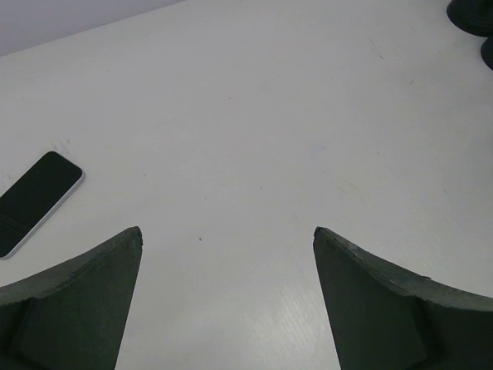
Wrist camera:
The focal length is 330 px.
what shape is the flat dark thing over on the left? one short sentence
it's a rectangle with rounded corners.
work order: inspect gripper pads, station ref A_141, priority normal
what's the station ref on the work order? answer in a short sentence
the station ref is A_141.
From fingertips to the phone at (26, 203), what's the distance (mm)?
377 mm in a straight line.
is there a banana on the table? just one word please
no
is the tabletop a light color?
yes, it's light
